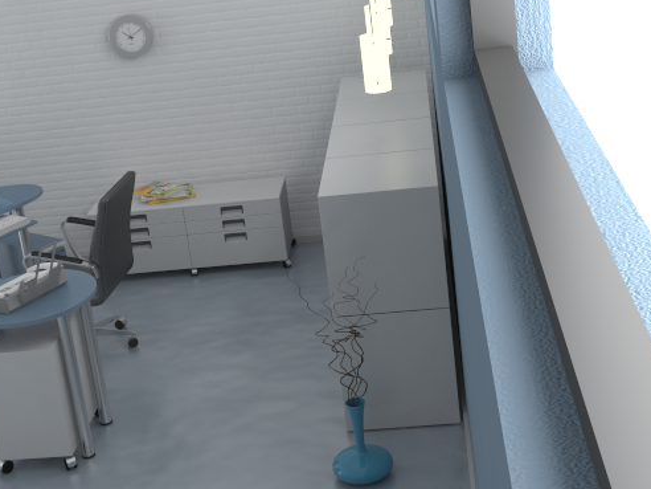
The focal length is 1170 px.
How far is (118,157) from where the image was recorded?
306 inches

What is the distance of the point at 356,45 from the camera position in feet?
24.3

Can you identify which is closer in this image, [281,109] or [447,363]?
[447,363]

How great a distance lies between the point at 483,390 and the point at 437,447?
3.22 meters

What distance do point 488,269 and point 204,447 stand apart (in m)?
3.81

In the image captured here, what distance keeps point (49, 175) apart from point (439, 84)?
451 centimetres

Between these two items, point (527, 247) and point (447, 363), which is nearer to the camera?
point (527, 247)

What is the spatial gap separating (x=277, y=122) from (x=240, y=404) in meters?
2.36

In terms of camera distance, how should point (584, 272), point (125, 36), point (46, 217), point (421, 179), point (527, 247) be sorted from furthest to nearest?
point (46, 217) > point (125, 36) > point (421, 179) > point (527, 247) > point (584, 272)

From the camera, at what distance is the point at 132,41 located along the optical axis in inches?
292

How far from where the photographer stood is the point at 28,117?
7.70 metres

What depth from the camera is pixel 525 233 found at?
1.89m

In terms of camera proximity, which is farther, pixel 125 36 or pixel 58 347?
pixel 125 36

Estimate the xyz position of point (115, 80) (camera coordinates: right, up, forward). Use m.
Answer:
(-1.37, 1.07, 7.57)

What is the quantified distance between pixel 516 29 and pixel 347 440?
2771mm

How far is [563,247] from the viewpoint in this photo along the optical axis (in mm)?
1710

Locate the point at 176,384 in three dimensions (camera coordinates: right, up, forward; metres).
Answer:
(-0.77, -0.72, 6.14)

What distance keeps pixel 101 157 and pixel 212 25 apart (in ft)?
3.85

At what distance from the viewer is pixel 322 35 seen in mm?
7389

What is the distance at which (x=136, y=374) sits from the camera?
20.7 feet

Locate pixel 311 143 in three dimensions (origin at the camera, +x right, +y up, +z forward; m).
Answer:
(-0.09, 0.66, 7.65)

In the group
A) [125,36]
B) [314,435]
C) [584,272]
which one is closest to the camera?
[584,272]

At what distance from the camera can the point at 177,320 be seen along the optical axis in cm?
691
